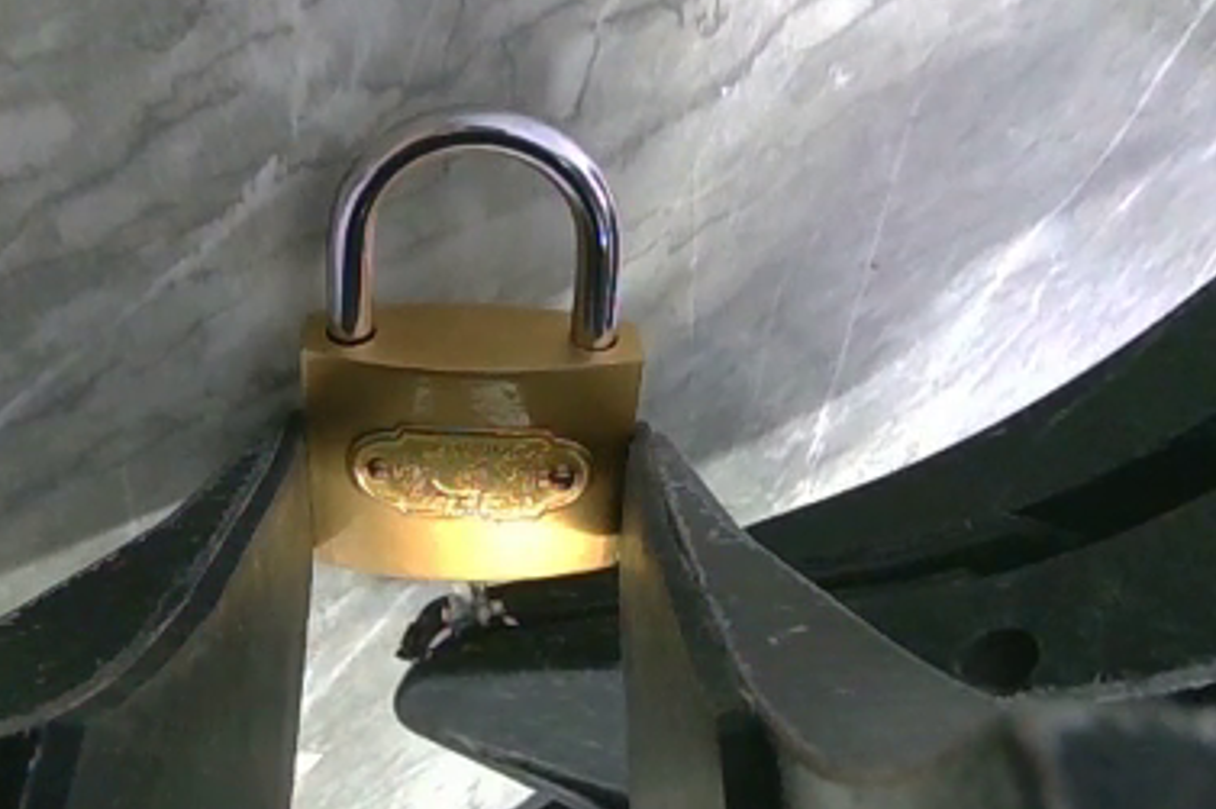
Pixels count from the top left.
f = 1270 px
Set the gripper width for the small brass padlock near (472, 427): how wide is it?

36 mm

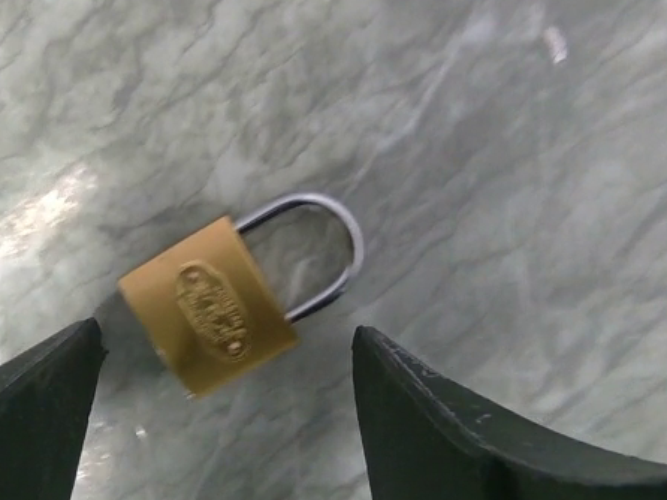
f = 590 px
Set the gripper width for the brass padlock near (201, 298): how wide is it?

35 mm

